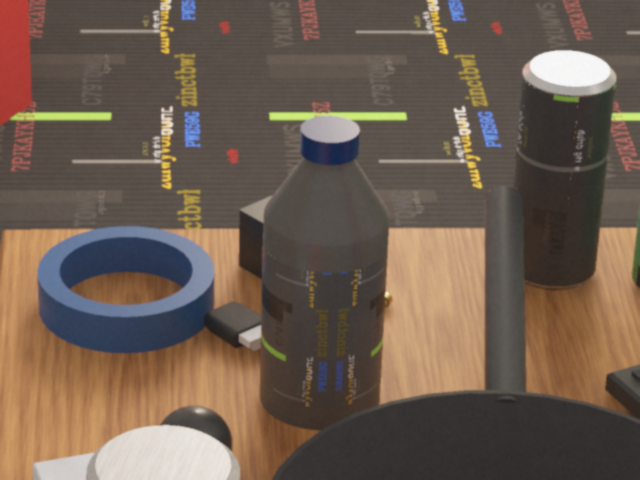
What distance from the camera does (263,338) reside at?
1233 mm

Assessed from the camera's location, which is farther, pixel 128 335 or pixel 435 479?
pixel 128 335

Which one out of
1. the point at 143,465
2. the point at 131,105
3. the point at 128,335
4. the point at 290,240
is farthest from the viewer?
the point at 131,105

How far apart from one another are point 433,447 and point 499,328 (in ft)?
0.27

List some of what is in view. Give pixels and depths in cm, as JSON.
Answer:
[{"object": "bottle", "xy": [323, 283], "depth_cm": 119.0}]

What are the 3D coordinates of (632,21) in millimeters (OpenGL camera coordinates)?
(441, 309, -3282)

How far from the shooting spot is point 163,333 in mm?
1295

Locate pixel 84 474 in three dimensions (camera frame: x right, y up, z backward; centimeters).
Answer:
(-11.3, -11.3, -111.7)

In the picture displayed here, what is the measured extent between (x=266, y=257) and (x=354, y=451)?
0.12m

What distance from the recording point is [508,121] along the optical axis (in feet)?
9.84

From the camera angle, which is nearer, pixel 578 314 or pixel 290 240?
pixel 290 240

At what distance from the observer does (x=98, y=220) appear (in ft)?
9.00

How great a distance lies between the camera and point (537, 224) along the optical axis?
4.414 ft

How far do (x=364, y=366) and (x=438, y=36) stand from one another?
2.03 meters

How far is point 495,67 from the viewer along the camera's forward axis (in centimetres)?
313.8

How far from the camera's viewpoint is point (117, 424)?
48.59 inches

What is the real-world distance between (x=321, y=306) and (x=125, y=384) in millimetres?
136

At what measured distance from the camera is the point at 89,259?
4.450 ft
